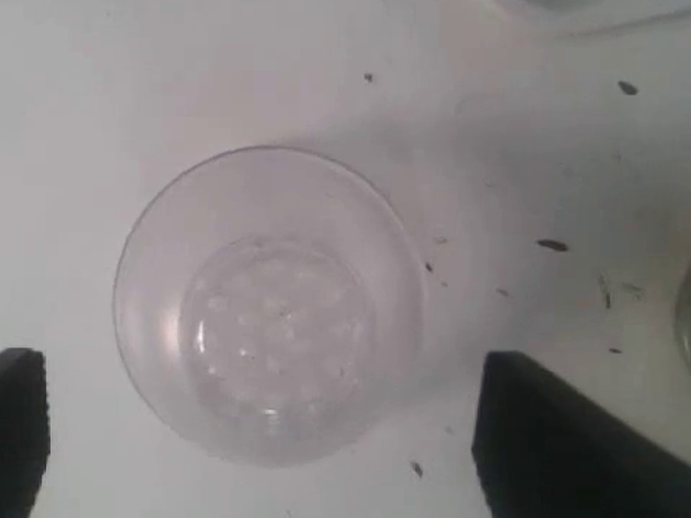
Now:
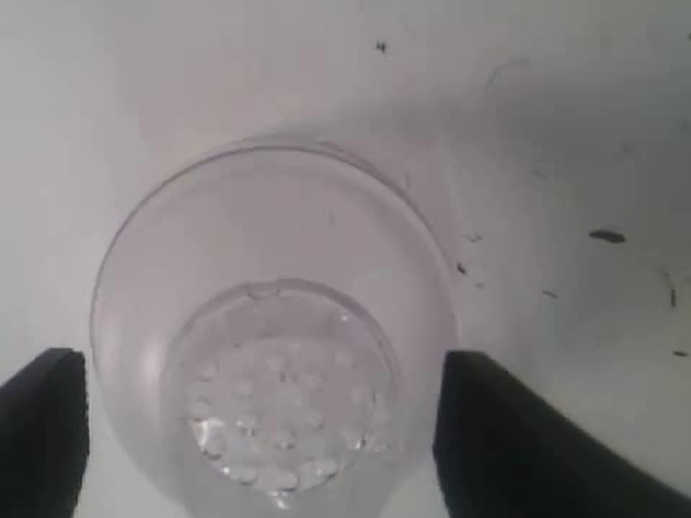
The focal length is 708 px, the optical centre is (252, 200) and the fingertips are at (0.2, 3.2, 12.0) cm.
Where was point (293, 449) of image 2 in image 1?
[284, 375]
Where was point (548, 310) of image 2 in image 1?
[501, 307]
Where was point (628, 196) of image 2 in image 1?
[568, 212]
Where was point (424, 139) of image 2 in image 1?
[401, 154]
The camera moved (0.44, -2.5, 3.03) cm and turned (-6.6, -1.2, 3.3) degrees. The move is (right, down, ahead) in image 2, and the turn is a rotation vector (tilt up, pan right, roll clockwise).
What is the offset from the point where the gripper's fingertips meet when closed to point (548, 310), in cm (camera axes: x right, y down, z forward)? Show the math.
Same point in image 1: (501, 307)
Lens distortion: small
With the camera's turn undone = (501, 307) rotated by (6.6, 1.2, -3.3) degrees = (519, 210)
Parallax in y = 210 − 310 = -100 px
Pixels from centre = 210 − 200 = 10 px
Depth = (focal length × move down − pixels from centre × move ahead) / parallax = (708 × (-2.5) − 10 × 3.03) / (-100) = (-1770 − 30.3) / (-100) = -1800.3 / (-100) = 18.0 cm
Right of the camera = (x − centre x) × depth / focal length = (548 − 252) × 18.0 / 708 = 7.5 cm
Down from the camera = (y − centre y) × depth / focal length = (310 − 200) × 18.0 / 708 = 2.8 cm
From the fingertips = (right, down, depth) − fingertips = (7.5, 2.8, 18.0) − (0.2, 3.2, 12.0) = (7.3, -0.4, 6.0) cm
Between the fingers? no
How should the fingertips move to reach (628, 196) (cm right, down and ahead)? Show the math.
Same point in image 1: (568, 212)
Lens distortion: small
With the camera's turn undone = (568, 212) rotated by (6.6, 1.2, -3.3) degrees = (586, 111)
Parallax in y = 111 − 196 = -85 px
Pixels from centre = 111 − 200 = -89 px
Depth = (focal length × move down − pixels from centre × move ahead) / parallax = (708 × (-2.5) − (-89) × 3.03) / (-85) = (-1770 − (-269.67)) / (-85) = -1500.33 / (-85) = 17.7 cm
Right of the camera = (x − centre x) × depth / focal length = (628 − 252) × 17.7 / 708 = 9.4 cm
Down from the camera = (y − centre y) × depth / focal length = (196 − 200) × 17.7 / 708 = -0.1 cm
From the fingertips = (right, down, depth) − fingertips = (9.4, -0.1, 17.7) − (0.2, 3.2, 12.0) = (9.2, -3.3, 5.7) cm
Between the fingers? no
